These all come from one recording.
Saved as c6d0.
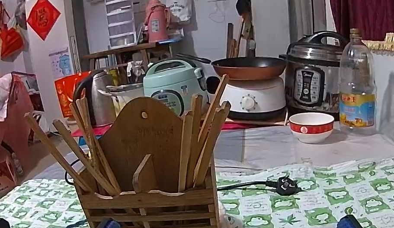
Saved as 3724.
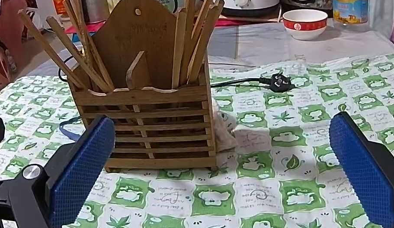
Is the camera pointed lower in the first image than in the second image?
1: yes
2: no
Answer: 2
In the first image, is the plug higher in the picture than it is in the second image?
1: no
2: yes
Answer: 1
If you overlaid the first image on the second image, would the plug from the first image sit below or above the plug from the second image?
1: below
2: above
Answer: 1
